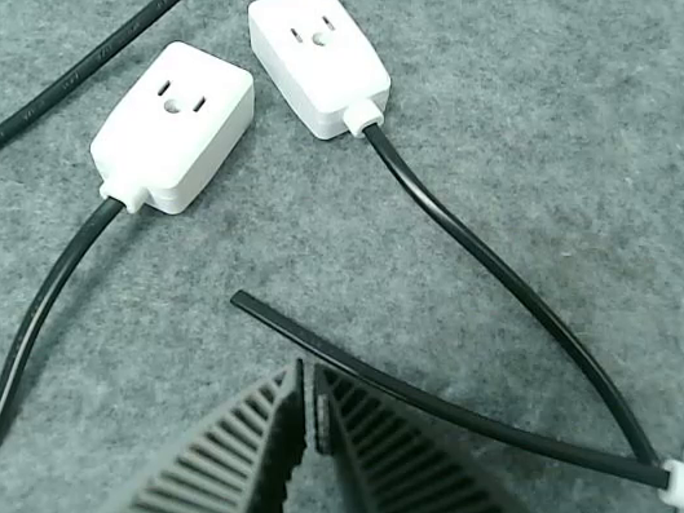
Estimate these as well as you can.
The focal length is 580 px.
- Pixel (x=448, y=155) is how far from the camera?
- Looks like 19.7 cm.
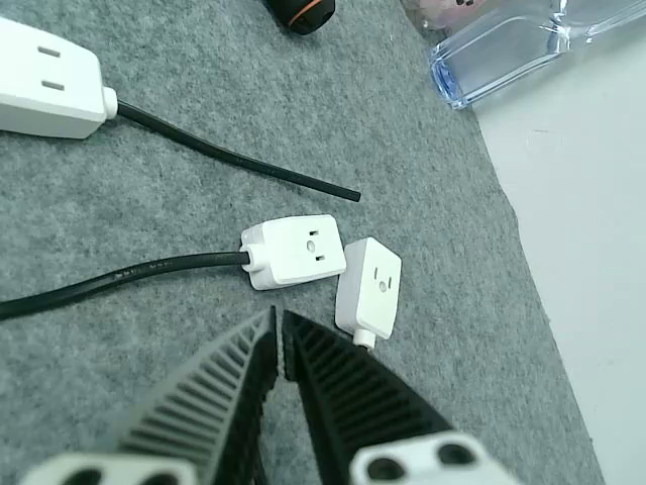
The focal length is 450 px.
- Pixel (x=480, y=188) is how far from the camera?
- Looks like 40.2 cm.
